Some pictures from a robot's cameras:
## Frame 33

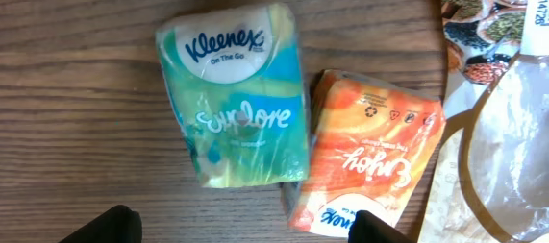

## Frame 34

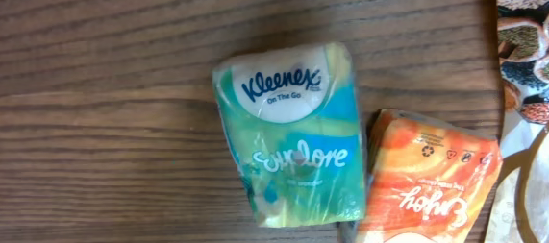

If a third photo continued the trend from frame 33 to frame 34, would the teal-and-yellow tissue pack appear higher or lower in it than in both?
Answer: Lower
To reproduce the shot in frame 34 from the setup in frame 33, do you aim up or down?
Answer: Up
